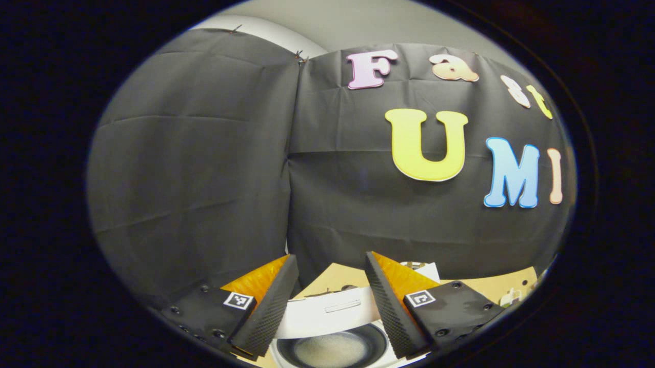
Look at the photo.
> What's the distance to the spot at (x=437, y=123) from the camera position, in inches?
Depth: 20.4 in.
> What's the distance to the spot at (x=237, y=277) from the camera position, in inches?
Depth: 22.9 in.
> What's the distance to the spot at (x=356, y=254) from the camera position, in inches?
Depth: 28.2 in.
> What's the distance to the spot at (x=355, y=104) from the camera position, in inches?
Depth: 27.4 in.
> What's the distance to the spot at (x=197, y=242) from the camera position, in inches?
Depth: 18.5 in.
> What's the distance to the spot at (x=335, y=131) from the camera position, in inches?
Depth: 29.2 in.
